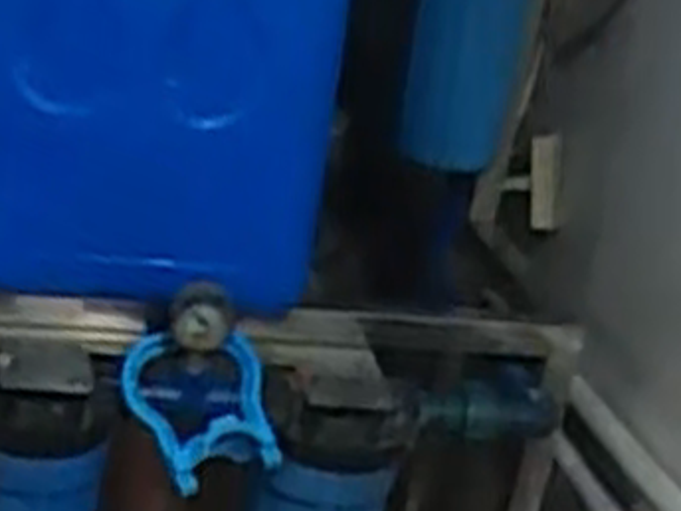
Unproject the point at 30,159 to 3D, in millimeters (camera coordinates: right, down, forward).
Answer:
(-230, -72, 1126)

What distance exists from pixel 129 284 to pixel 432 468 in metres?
0.578

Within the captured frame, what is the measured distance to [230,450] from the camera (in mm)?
1193

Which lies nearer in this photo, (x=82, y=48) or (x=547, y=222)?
(x=82, y=48)

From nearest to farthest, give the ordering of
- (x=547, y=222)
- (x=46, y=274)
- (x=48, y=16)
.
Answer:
(x=48, y=16), (x=46, y=274), (x=547, y=222)

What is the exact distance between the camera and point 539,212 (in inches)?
64.85

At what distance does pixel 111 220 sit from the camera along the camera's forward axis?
1166mm

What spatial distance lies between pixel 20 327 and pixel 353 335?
274 mm

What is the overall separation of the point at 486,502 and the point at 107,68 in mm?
769

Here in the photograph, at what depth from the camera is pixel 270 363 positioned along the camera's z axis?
1.247 meters

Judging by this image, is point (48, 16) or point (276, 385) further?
point (276, 385)

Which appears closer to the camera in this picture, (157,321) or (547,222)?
(157,321)

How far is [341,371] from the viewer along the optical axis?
126.3 cm

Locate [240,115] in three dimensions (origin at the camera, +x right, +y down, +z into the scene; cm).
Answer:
(-7.6, -10.6, 116.7)

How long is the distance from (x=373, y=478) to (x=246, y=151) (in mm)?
281

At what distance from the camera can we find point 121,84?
110.9 cm

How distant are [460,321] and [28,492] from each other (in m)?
0.428

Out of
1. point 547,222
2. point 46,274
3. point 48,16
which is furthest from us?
point 547,222

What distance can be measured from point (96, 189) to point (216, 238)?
10.9cm

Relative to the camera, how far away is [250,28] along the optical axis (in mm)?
1144

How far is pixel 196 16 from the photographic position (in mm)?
1116

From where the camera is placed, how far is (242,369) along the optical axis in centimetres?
120.8

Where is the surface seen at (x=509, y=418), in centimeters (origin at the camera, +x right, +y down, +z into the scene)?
(14.0, 13.6, 129.3)
